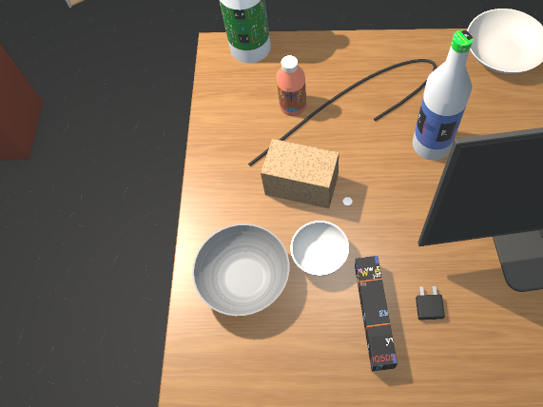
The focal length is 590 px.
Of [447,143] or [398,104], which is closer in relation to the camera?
[447,143]

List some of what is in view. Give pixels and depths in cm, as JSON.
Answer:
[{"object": "box", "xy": [375, 314], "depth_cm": 96.5}, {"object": "plug", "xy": [430, 305], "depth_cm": 99.0}]

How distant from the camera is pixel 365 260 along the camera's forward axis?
39.68 inches

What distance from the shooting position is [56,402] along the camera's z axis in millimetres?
1918

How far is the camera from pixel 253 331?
1013mm

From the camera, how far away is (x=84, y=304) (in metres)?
2.053

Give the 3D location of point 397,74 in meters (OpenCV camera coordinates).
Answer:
(0.262, -0.269, 1.225)

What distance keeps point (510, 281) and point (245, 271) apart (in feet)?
1.511

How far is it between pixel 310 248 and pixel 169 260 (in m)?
1.121

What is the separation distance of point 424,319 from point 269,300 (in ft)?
0.865

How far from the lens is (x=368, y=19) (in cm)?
250.9

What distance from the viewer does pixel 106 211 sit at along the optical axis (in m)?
2.204

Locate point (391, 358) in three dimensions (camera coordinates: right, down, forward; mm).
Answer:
(190, 246, 931)

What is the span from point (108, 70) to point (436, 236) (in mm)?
1908

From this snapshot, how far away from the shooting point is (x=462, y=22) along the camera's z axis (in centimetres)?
246.2

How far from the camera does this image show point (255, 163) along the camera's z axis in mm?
1159
